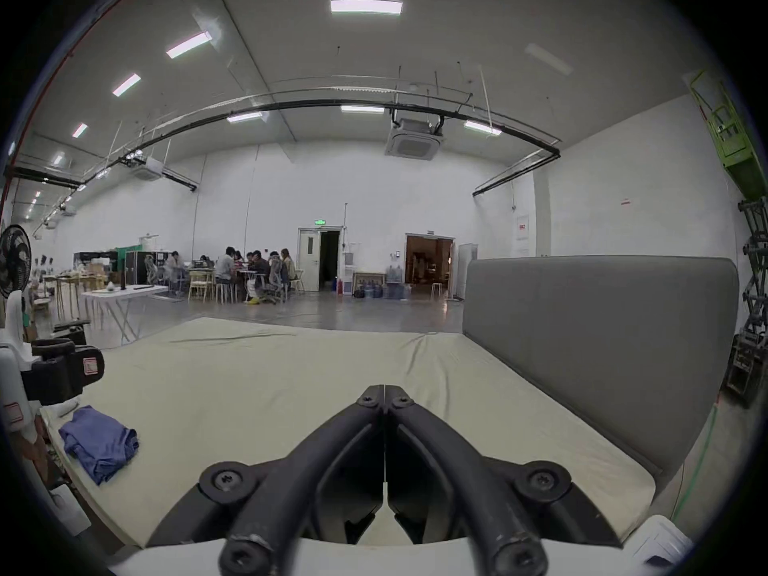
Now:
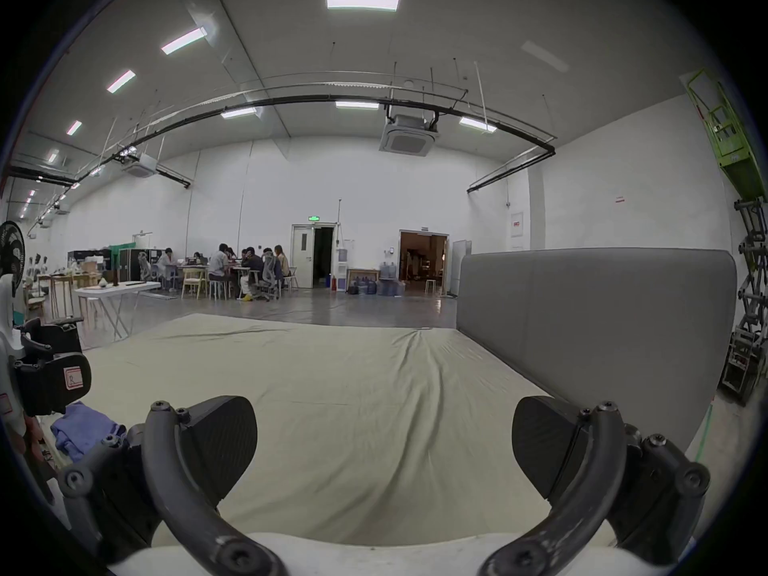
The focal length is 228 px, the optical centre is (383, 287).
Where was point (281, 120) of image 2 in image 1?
[287, 124]
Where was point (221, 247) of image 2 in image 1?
[228, 250]
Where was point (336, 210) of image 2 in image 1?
[342, 214]
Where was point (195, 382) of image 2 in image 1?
[204, 387]
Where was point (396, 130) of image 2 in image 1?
[402, 134]
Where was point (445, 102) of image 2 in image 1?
[450, 105]
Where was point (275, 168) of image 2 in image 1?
[282, 172]
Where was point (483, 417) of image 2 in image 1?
[488, 422]
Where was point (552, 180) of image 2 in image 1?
[558, 183]
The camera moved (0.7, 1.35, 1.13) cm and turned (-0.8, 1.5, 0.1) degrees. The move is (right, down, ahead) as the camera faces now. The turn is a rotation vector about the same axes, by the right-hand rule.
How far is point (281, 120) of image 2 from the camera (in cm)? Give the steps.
Match in image 1: (287, 124)
Lens distortion: too large to triangulate
Depth: about 519.5 cm
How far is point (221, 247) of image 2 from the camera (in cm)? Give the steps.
Match in image 1: (228, 250)
Lens distortion: too large to triangulate
Depth: about 422.1 cm
